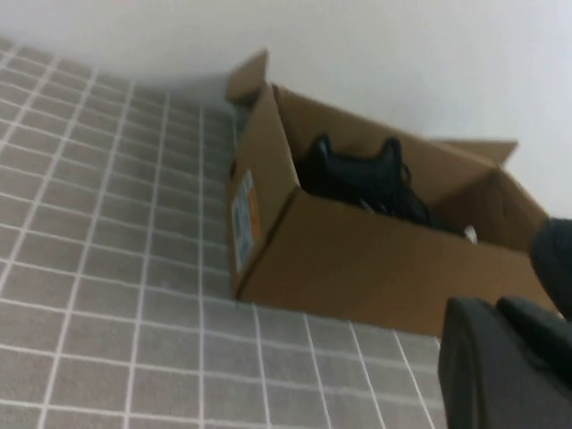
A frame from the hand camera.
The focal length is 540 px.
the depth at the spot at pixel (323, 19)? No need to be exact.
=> 71 centimeters
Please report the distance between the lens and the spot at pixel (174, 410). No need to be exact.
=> 34 centimeters
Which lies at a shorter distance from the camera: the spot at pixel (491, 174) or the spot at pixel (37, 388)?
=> the spot at pixel (37, 388)
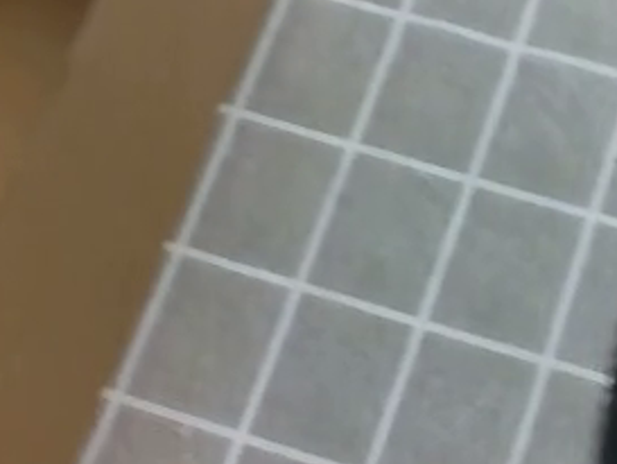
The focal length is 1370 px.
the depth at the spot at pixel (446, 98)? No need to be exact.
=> 43 centimeters
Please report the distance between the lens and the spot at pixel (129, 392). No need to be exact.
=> 41 centimeters
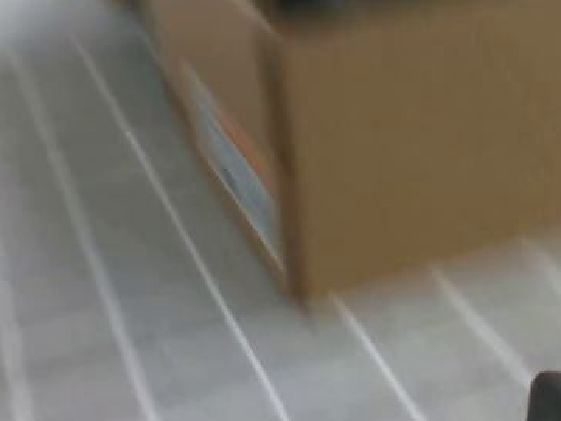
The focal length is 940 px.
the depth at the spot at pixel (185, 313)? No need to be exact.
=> 41 centimeters
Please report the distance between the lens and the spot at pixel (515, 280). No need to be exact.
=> 42 centimeters
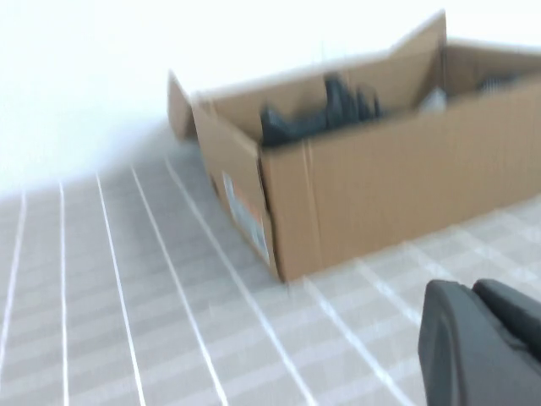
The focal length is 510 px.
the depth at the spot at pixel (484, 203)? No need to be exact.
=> 46 centimeters
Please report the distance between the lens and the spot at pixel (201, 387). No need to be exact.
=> 31 centimeters
